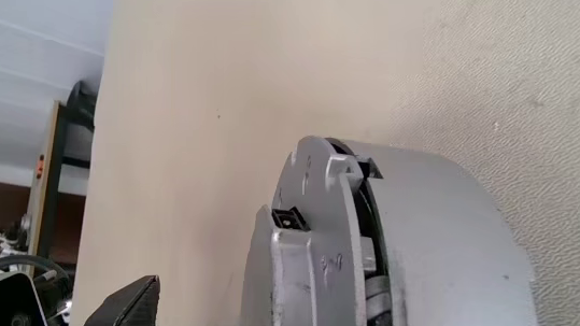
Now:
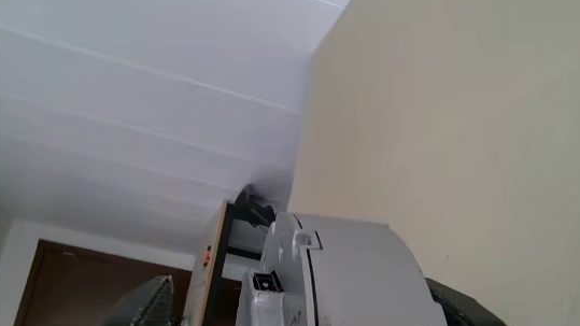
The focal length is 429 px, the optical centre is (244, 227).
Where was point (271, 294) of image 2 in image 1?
on the gripper
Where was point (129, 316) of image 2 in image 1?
on the gripper
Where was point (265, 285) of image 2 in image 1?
on the gripper
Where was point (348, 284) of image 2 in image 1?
moved
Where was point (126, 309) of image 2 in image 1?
on the gripper
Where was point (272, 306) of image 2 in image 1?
moved
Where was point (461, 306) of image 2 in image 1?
on the gripper
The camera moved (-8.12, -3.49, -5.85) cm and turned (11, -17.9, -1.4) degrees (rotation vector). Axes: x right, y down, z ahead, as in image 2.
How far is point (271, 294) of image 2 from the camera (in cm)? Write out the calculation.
Match in image 1: it moves with the camera, so can't triangulate
Estimated depth ≈ 9.0 cm
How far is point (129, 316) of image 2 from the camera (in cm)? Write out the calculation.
Match in image 1: it moves with the camera, so can't triangulate
Estimated depth ≈ 8.0 cm
